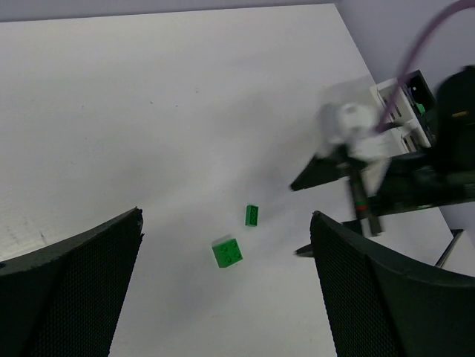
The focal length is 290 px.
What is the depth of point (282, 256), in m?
0.474
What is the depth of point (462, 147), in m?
0.214
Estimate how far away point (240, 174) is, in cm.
47.5
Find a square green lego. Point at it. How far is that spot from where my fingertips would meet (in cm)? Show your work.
Where the fingertips would meet: pixel (224, 214), depth ~ 14.9 cm
Square green lego: pixel (226, 251), depth ~ 40.6 cm
Forward = object depth - fingertip depth = 40.6 - 14.9 = 25.7 cm
Right of the fingertips ~ -0.8 cm
Down from the fingertips ~ 8.1 cm
Distance = sqrt(forward**2 + right**2 + down**2) = sqrt(25.7**2 + (-0.8)**2 + 8.1**2) = 27.0 cm
